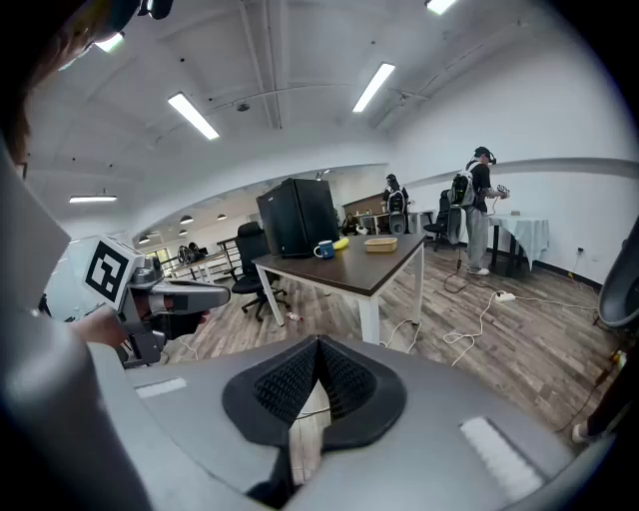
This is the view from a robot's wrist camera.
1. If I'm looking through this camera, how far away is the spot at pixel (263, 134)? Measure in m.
Approximately 2.85m.
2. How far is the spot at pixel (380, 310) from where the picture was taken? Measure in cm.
That's 149cm.
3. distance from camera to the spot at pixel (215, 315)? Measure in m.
It's roughly 2.01m from the lens.
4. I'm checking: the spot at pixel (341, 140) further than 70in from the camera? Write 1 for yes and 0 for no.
1
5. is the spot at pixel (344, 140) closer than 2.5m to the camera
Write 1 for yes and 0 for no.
0
